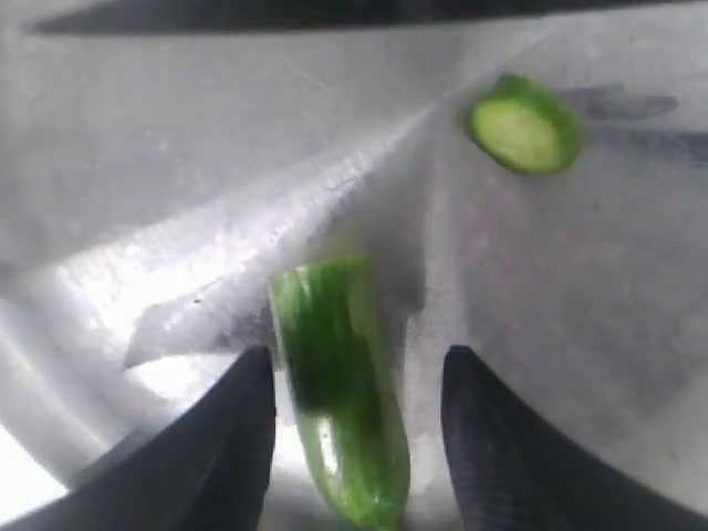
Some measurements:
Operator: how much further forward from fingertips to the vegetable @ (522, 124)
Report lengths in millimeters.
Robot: 25 mm
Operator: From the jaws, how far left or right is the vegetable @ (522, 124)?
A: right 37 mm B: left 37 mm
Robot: A: right 37 mm
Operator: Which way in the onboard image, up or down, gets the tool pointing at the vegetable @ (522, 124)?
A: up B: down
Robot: A: up
